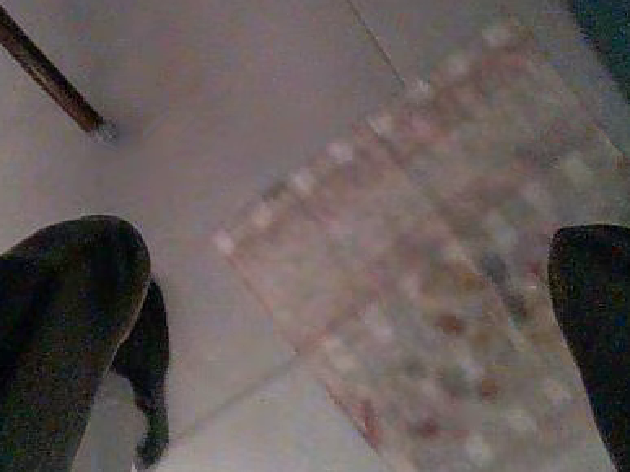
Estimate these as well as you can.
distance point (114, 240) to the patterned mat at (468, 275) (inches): 24.1
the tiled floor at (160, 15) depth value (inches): 24.0
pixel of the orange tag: not in this picture
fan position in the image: fan not found
